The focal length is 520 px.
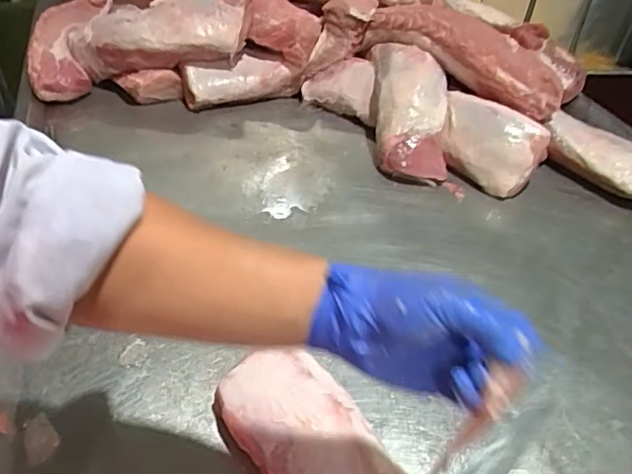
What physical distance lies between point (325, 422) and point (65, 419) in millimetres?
266

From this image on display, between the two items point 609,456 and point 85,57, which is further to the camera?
point 85,57

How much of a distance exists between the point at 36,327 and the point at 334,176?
66.7 centimetres

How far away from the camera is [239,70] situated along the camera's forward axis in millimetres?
1048

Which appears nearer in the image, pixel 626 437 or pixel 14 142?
pixel 14 142

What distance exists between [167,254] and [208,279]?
3.0 cm

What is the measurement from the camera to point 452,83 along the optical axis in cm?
102.1

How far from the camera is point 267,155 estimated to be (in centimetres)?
93.7

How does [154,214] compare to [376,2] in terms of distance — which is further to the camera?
[376,2]

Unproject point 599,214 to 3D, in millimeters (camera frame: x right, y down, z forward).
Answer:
(474, -38, 865)

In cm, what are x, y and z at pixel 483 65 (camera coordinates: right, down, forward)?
(30.6, -31.3, 94.4)

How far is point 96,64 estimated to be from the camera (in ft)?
3.290

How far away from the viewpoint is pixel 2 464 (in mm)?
488

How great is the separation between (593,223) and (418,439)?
0.510 m

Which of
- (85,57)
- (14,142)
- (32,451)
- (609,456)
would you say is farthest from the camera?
(85,57)

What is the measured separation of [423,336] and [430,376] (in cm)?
3.9

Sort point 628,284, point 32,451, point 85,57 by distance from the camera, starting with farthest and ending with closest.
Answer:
1. point 85,57
2. point 628,284
3. point 32,451

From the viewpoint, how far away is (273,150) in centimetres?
94.5

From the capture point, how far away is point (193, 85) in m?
0.997

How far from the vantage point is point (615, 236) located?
0.821m

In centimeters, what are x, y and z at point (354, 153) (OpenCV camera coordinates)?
(7.1, -15.5, 96.4)

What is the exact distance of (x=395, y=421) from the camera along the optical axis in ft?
1.841

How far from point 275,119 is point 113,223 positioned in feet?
2.453
